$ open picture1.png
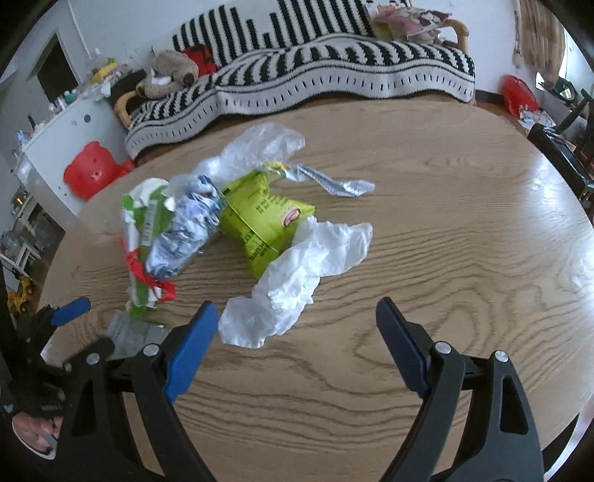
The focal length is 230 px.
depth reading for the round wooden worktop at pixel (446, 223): 17.4 cm.
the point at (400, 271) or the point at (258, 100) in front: The point at (400, 271).
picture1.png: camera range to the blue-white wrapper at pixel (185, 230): 15.4 cm.
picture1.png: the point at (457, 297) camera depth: 13.7 cm.
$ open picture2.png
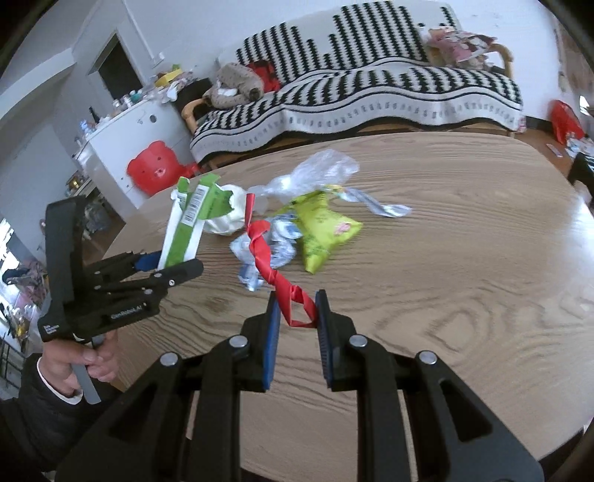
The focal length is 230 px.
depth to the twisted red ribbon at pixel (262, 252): 12.3 cm.
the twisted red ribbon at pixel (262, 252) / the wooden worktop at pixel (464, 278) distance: 19.3 cm.
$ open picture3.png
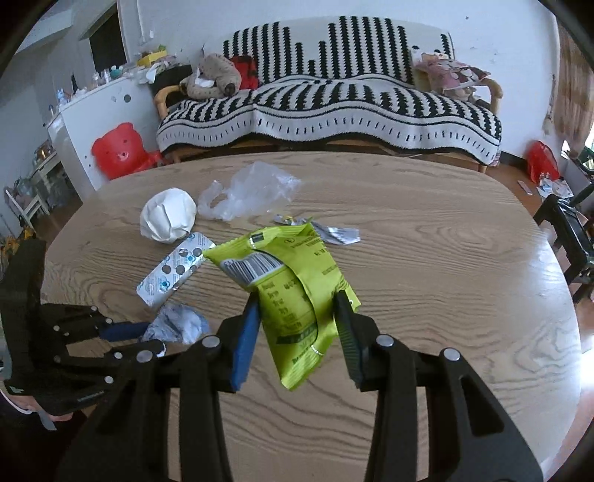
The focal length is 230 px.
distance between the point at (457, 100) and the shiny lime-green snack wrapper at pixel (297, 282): 106.7 cm.
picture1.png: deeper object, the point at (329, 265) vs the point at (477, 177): The point at (477, 177).
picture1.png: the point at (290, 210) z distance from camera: 18.6 cm.
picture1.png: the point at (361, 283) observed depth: 16.4 cm.
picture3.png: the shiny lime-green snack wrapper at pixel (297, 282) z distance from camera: 11.2 cm.
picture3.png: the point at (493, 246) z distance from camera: 22.3 cm.
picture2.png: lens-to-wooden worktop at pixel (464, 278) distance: 17.8 cm.
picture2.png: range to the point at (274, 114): 85.8 cm.
